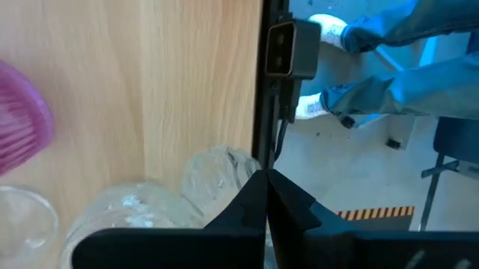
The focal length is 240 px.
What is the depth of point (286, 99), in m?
0.218
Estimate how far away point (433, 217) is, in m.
1.761
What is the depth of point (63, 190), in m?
0.171
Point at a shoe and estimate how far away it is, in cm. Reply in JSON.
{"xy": [333, 25], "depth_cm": 106.1}
